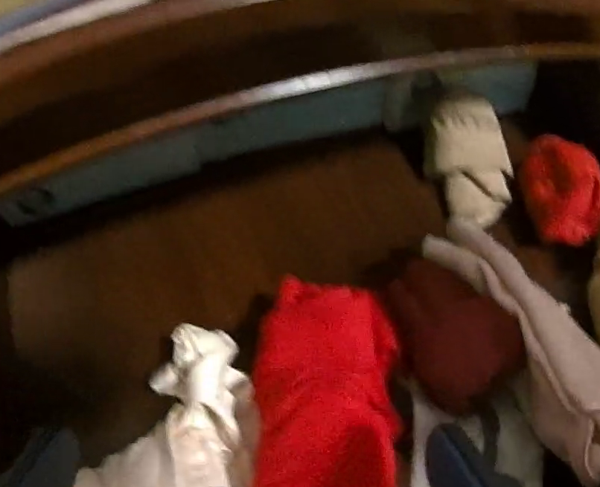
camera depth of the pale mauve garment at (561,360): 13.7 cm
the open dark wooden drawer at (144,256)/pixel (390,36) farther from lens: the open dark wooden drawer at (144,256)
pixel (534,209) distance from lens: 25.5 cm
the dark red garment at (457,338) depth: 15.9 cm
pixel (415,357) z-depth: 16.6 cm
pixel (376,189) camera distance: 29.0 cm
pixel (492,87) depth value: 30.4 cm
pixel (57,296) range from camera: 23.8 cm
